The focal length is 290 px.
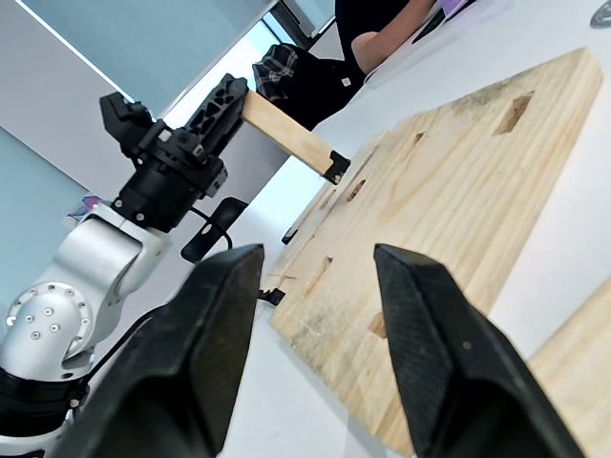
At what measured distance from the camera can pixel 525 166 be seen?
0.142 meters

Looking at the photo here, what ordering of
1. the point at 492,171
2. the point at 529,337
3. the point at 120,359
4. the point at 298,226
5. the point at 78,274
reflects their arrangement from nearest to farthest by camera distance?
the point at 120,359 < the point at 529,337 < the point at 492,171 < the point at 78,274 < the point at 298,226

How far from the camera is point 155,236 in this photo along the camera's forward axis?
9.01 inches

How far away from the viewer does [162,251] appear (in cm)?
23.9

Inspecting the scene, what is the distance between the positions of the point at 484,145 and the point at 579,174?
51mm

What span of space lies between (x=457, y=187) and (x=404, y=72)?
0.491 metres

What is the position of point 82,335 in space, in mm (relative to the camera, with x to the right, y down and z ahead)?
(-169, 69, 215)

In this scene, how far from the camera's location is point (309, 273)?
23.3 centimetres

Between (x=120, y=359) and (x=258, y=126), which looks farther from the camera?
(x=258, y=126)

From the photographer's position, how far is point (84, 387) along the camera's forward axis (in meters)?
0.240

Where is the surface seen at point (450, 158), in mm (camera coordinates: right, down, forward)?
(94, -56, 194)

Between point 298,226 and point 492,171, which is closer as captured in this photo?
point 492,171

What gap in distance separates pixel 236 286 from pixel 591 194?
0.522 feet

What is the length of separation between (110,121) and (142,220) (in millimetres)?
83

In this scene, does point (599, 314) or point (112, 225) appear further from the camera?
point (112, 225)

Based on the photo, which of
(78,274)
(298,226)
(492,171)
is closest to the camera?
(492,171)

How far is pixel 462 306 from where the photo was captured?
0.204ft

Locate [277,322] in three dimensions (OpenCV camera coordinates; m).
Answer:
(-0.024, 0.061, 0.220)

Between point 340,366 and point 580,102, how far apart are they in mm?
186

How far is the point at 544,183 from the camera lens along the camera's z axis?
0.134 m

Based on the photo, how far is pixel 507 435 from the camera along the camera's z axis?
0.051 m

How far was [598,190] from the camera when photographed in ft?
0.420

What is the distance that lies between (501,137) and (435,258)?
8.9cm
